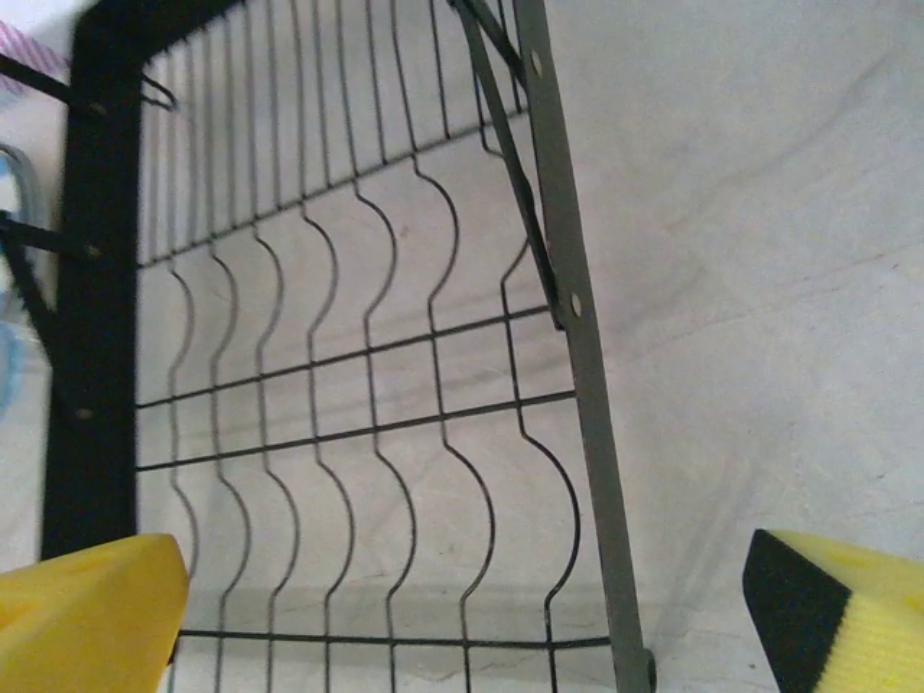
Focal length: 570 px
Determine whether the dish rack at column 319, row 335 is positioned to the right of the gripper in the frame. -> no
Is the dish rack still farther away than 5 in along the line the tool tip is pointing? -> yes
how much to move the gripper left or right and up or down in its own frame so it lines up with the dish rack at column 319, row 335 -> left 3.0 in / down 2.3 in
